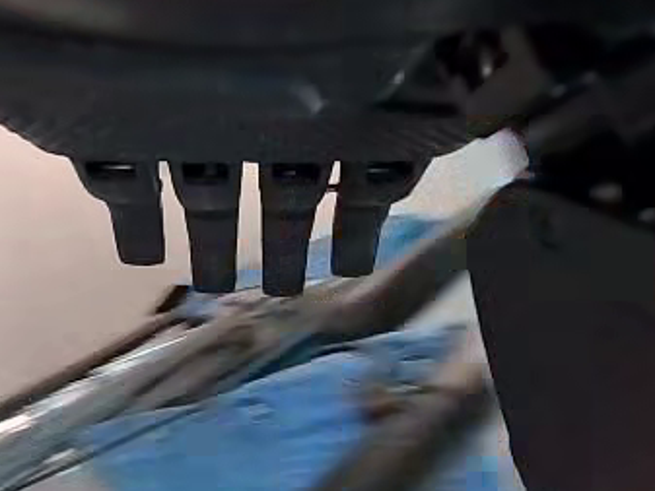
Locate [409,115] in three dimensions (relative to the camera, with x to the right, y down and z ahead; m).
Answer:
(0.009, -0.015, 0.074)

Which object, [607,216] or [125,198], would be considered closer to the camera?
[607,216]

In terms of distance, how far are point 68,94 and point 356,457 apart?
0.154 meters

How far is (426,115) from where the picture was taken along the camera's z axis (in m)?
0.074

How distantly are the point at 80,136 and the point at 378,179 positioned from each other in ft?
0.212

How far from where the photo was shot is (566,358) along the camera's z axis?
72 mm

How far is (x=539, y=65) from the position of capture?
6.2 centimetres

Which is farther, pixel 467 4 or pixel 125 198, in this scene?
pixel 125 198

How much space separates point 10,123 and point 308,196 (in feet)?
0.249

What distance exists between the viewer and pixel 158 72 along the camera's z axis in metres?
0.058

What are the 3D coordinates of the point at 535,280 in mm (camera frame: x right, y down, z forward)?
(24, 4, 73)

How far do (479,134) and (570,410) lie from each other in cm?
3.5

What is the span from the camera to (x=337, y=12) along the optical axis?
5.2 cm

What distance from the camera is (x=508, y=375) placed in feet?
0.278

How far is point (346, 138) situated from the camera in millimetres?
81

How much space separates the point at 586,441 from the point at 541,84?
4.2 centimetres

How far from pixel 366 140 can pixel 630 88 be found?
31 millimetres

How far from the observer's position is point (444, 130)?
7.9 centimetres

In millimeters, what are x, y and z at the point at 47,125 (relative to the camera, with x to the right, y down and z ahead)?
(-34, -15, 71)

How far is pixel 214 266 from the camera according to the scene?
178 millimetres

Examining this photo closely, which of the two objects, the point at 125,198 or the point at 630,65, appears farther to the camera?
the point at 125,198
